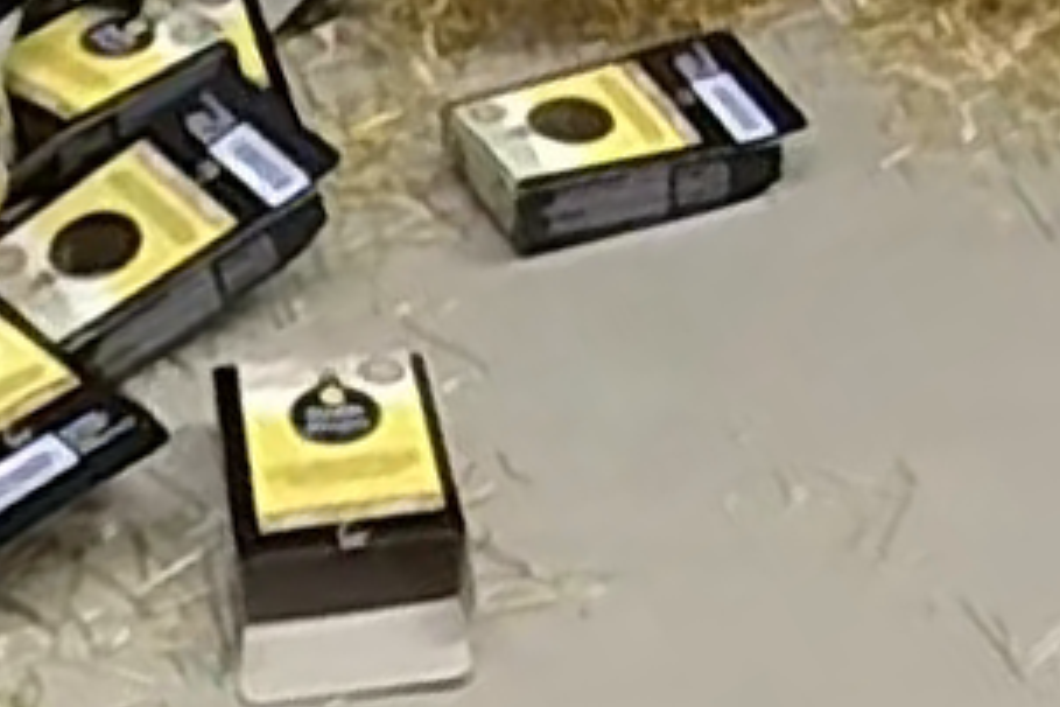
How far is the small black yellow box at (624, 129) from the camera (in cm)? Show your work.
Endpoints: (467, 191), (793, 100)
True size: about 10.2 cm
Apparent size = sqrt((793 - 467)^2 + (191 - 100)^2) = 338 px
Focal length: about 2260 px
Depth = focal length * true size / apparent size = 2260 * 10.2 / 338 = 68.2 cm
